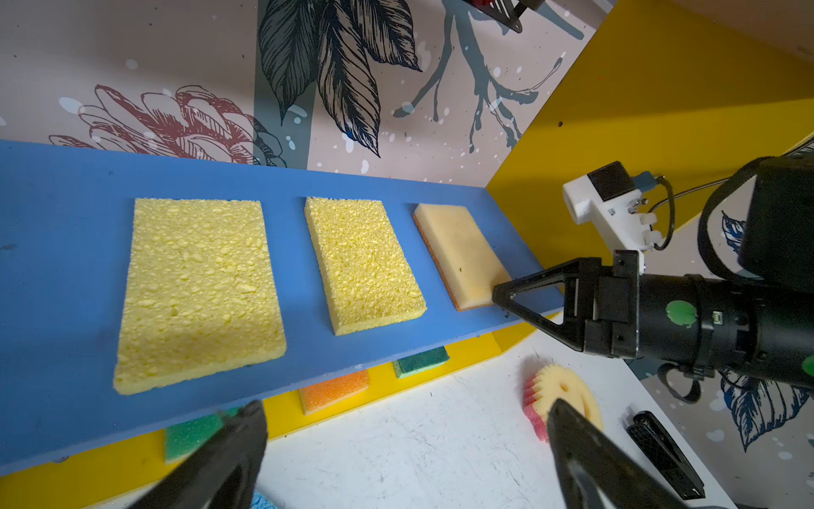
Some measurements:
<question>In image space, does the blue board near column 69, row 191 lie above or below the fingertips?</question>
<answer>In the picture, the blue board near column 69, row 191 is above the fingertips.</answer>
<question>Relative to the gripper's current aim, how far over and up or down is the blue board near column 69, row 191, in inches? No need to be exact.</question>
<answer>9 inches left, 1 inch up.</answer>
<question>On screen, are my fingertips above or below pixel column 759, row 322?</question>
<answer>The fingertips appear below pixel column 759, row 322 in the image.</answer>
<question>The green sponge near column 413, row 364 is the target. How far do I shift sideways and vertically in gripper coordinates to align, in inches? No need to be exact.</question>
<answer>In the end effector's frame, pointing the fingers straight at the green sponge near column 413, row 364 calls for a shift of 1 inch right and 7 inches down.</answer>
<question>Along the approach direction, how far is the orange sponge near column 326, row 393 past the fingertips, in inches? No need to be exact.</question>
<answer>Approx. 5 inches.</answer>
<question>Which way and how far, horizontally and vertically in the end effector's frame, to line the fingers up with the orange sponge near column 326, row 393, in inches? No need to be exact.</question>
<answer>Move the gripper 3 inches left and 6 inches down.</answer>
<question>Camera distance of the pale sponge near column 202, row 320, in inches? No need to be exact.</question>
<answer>Approx. 6 inches.</answer>
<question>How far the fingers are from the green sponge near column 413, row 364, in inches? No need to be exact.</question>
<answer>Approx. 10 inches.</answer>
